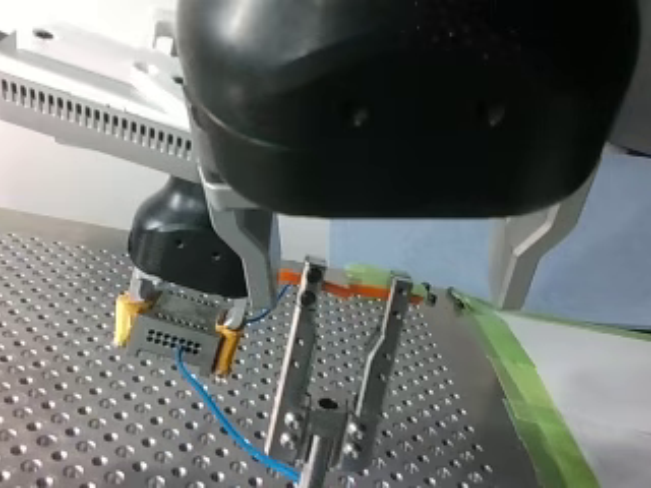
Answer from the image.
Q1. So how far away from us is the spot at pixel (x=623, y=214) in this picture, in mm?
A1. About 911 mm

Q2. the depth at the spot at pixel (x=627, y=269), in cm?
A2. About 78.9 cm

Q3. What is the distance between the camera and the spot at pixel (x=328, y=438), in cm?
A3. About 18.3 cm

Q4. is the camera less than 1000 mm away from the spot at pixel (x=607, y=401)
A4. Yes

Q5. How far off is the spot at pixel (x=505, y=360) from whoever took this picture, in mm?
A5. About 530 mm

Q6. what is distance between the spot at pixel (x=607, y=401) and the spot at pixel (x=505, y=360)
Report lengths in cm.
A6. About 8.6 cm

